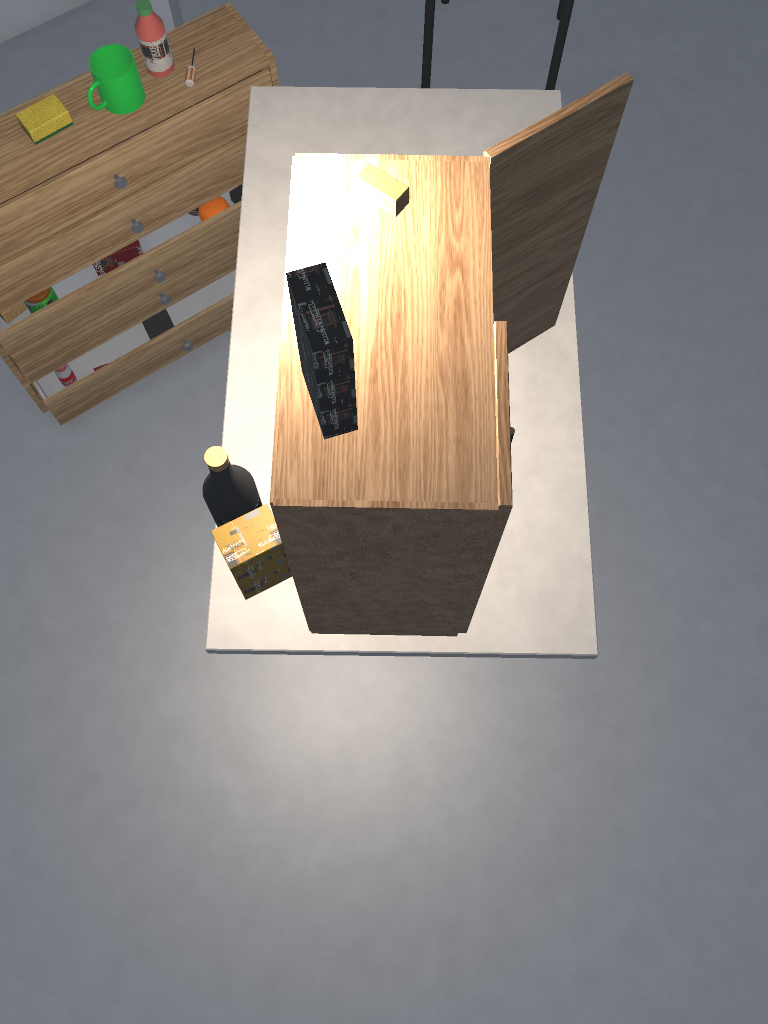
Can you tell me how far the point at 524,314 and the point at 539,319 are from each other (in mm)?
66

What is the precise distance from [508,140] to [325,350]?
463 millimetres

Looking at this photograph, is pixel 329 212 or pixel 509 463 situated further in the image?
pixel 329 212

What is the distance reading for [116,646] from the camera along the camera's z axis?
7.717ft

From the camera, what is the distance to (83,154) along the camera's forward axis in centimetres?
193.9

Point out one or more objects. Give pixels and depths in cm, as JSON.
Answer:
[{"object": "box", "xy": [324, 349], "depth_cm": 81.0}, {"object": "block", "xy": [382, 190], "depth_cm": 104.9}]

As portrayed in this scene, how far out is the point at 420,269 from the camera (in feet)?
3.434

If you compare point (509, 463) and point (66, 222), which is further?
point (66, 222)

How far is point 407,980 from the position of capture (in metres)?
2.093

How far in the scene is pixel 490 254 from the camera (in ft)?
3.457

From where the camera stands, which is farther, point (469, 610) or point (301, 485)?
point (469, 610)

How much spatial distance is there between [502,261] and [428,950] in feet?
5.063

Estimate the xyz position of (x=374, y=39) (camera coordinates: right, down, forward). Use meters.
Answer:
(-0.031, -1.517, 3.043)

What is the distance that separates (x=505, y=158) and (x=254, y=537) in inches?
23.83

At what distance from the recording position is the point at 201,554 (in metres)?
2.436

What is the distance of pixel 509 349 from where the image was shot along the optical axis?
1.628 m

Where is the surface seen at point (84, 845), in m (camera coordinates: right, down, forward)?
(-0.692, 0.770, 2.189)

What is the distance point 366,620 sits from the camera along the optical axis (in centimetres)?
138.6
